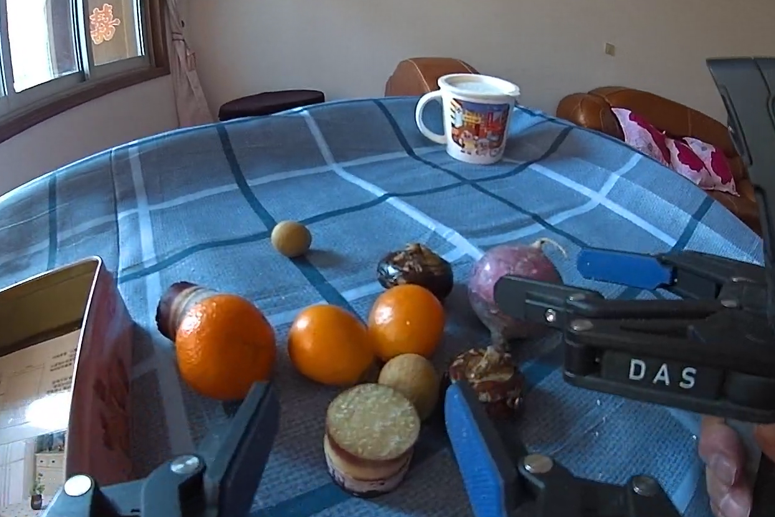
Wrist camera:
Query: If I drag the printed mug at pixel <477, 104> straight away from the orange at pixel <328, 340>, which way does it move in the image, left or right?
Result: Right.
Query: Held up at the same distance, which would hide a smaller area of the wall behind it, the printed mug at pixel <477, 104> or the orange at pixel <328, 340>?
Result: The orange.
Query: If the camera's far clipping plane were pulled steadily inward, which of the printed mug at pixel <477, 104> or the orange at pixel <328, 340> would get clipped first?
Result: The printed mug.
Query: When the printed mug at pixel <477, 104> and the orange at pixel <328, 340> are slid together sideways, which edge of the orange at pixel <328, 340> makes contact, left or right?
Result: Right.
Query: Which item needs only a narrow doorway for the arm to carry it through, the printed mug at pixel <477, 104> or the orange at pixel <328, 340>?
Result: The orange.
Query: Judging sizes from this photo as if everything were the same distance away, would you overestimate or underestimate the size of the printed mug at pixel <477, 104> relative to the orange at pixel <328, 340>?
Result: Underestimate.
